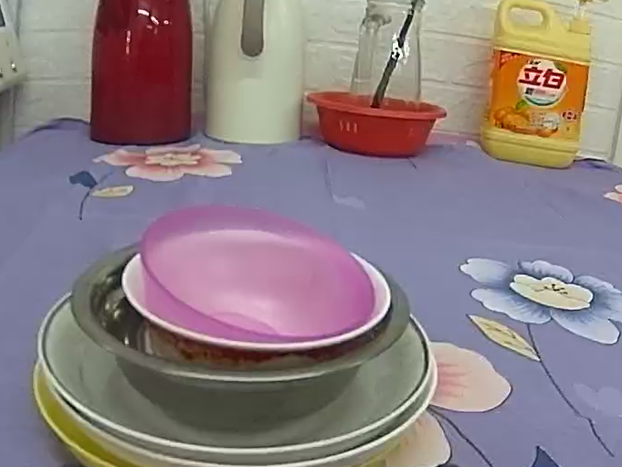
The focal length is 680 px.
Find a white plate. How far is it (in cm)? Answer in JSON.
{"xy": [131, 278], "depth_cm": 26.7}
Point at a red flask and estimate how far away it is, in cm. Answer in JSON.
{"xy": [142, 18], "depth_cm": 77.2}
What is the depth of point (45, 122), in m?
0.970
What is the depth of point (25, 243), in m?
0.481
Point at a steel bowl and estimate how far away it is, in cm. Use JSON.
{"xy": [289, 386], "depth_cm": 24.6}
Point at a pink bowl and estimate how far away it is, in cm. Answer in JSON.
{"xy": [248, 274], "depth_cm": 29.6}
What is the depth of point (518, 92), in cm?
86.7
